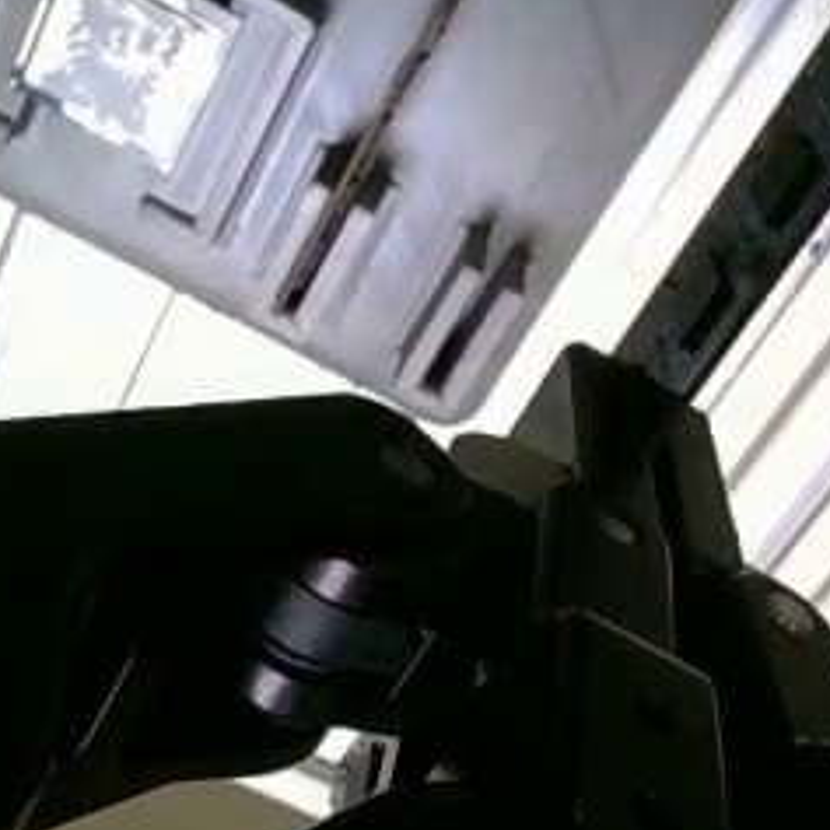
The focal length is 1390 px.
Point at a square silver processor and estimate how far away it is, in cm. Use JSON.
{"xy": [124, 50], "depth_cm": 28.2}
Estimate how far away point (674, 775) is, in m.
0.086
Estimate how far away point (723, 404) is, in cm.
34.1
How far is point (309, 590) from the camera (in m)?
0.102
